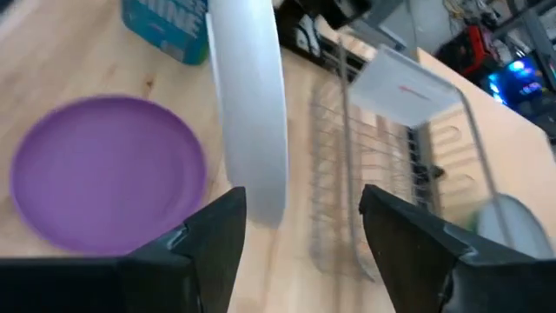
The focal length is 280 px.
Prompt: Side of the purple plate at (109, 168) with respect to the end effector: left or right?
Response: Left

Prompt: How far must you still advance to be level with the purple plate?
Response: 8.4 inches

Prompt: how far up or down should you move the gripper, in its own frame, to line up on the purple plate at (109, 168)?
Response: Down by 2.9 inches

